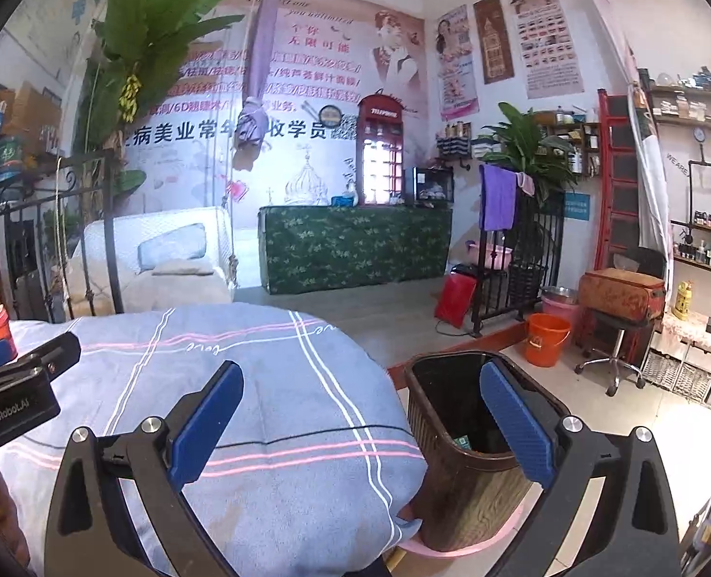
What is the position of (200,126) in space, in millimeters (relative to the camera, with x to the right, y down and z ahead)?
(-1384, -1416, 2073)

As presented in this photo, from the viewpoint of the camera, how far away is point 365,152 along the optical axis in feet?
8.89

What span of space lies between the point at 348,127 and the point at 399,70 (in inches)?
41.34

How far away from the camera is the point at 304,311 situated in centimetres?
202.4

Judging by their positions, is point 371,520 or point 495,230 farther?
point 495,230

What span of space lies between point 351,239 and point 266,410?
7.430 ft

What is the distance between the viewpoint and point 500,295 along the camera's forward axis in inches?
71.01

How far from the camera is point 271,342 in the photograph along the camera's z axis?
502 mm

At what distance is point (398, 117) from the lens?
269.4 centimetres

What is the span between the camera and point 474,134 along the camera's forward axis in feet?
8.02

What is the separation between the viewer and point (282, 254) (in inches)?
91.05

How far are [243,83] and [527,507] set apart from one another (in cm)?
335.7

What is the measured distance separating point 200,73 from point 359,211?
2039mm

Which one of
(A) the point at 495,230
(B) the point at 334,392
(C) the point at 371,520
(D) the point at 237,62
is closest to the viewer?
(C) the point at 371,520

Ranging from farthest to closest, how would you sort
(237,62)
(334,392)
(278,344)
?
(237,62), (278,344), (334,392)

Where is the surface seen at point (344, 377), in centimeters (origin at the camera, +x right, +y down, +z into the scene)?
(-1.4, 11.4, 36.8)

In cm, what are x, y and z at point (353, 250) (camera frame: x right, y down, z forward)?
(-1.5, -32.1, 252.0)

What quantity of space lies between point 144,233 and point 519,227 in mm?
2631

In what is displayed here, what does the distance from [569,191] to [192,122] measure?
316.0 centimetres

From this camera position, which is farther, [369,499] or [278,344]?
[278,344]

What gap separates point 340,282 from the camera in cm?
252.0

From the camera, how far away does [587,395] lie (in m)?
1.10

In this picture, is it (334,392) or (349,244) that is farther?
(349,244)
